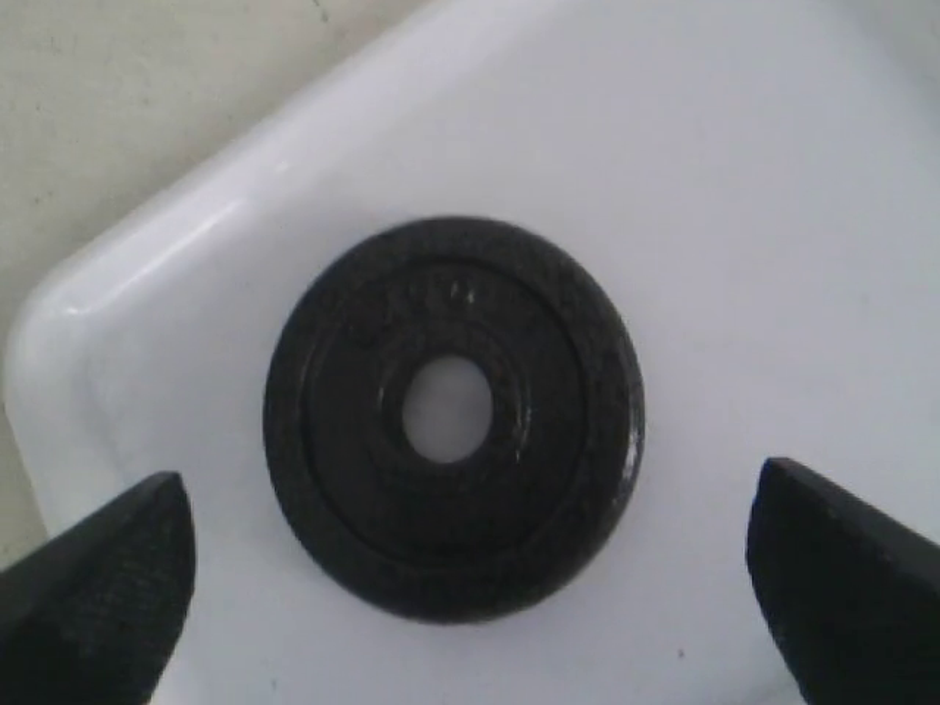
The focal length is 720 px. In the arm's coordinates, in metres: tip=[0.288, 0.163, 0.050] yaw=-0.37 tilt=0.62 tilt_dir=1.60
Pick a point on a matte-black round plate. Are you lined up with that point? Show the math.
Matte-black round plate: pixel (347, 426)
Spot straight below the gripper: (520, 513)
Gap right in the picture ≈ -0.041 m
Gap up in the picture ≈ 0.018 m
Picture right, in the arm's axes = (cos(yaw), sin(yaw)) = (cos(-0.37), sin(-0.37)) = (0.932, -0.362)
Picture up, in the arm's axes = (-sin(yaw), cos(yaw)) = (0.362, 0.932)
Move = gap right × picture right + gap up × picture up = -0.041 × (0.932, -0.362) + 0.018 × (0.362, 0.932) = (-0.032, 0.032) m
New position = tip + move = (0.288, 0.163) + (-0.032, 0.032) = (0.256, 0.195) m
Distance to move = √((-0.032)² + 0.032²) = 0.045 m
Lined up (within 0.02 m)? 0.045 ≥ 0.02, so no
